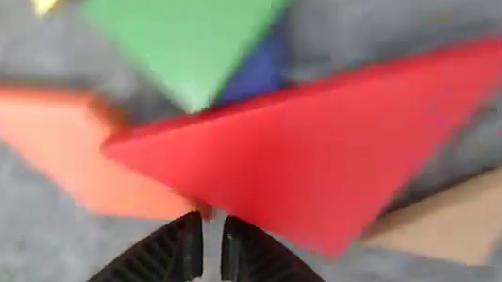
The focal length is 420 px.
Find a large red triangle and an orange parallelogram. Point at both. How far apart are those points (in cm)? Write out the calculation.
Large red triangle: at (330, 155), depth ≈ 10.2 cm
Orange parallelogram: at (65, 149), depth ≈ 11.5 cm
Difference in the image plane ≈ 6.9 cm
Depth difference = 11.5 - 10.2 = 1.3 cm
Distance = sqrt(difference in the image plane^2 + depth difference^2) = sqrt(6.9^2 + 1.3^2) = 7.0 cm
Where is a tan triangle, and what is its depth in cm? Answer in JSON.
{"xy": [453, 220], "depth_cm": 11.7}
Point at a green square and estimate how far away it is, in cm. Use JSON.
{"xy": [193, 12], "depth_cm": 9.4}
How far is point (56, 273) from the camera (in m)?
0.157
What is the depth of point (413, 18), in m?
0.096
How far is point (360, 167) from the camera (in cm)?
10.3
